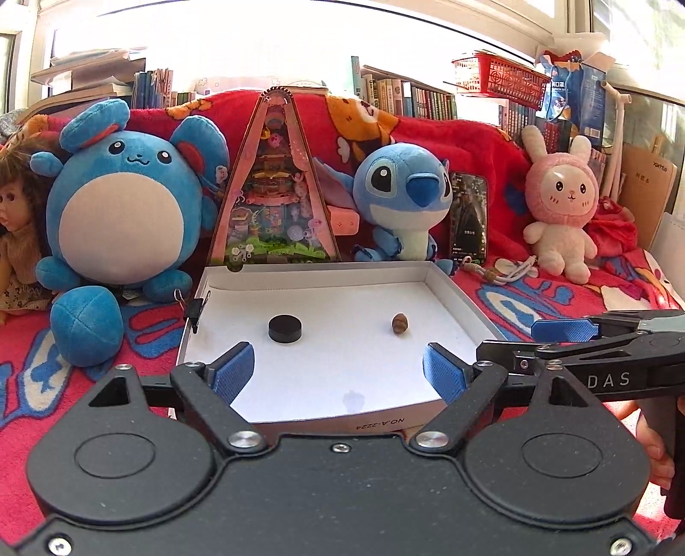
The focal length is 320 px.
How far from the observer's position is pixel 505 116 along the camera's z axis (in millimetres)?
525

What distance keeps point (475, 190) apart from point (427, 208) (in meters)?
0.193

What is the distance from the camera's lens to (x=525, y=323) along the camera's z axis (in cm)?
37.5

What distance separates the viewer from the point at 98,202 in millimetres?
249

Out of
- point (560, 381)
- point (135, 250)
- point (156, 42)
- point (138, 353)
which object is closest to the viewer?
point (560, 381)

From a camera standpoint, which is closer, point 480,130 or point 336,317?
point 336,317

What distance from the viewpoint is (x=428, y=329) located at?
35.3cm

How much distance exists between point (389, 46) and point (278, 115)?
43.3 cm

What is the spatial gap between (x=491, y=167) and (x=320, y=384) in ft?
1.610

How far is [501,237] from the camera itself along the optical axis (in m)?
0.559

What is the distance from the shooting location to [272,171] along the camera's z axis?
36.4 centimetres

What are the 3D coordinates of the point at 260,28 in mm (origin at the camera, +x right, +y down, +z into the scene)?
(-165, -496, 505)

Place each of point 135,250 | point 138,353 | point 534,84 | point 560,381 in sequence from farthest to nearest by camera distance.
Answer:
point 534,84 → point 135,250 → point 138,353 → point 560,381

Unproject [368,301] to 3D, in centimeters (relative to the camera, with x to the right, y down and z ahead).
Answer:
(3.5, 3.9, 39.2)

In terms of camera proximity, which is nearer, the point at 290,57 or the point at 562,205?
the point at 562,205

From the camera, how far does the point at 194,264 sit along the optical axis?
38.8cm

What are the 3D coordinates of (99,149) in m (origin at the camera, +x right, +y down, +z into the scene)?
(-0.261, -0.130, 0.256)

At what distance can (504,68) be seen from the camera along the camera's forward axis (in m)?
0.494

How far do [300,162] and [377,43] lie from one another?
1.433ft

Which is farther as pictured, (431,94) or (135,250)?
(431,94)

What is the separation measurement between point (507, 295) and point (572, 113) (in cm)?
53.0

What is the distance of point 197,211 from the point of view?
348 mm

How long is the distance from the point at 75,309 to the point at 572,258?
757mm
